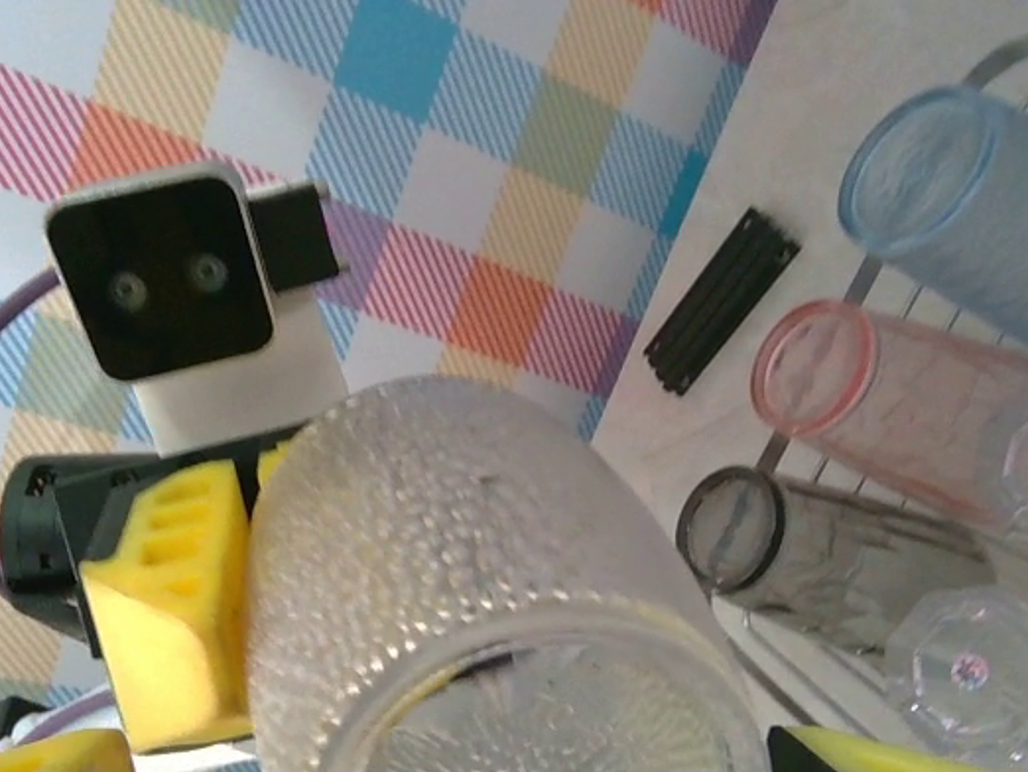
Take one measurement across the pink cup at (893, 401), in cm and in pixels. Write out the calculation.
Real size ≈ 6.8 cm
Edge pixels: (869, 477), (919, 326)
Apparent size = √((919 − 869)² + (477 − 326)²) = 159 px
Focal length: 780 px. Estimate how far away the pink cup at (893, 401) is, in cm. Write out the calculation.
Distance = focal length × real size / apparent size = 780 × 6.8 / 159 = 33.4 cm
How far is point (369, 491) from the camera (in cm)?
10.3
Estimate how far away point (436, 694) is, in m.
0.082
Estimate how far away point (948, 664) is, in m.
0.296
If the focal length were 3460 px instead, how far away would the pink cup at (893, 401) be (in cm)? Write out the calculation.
Distance = focal length × real size / apparent size = 3460 × 6.8 / 159 = 148.0 cm
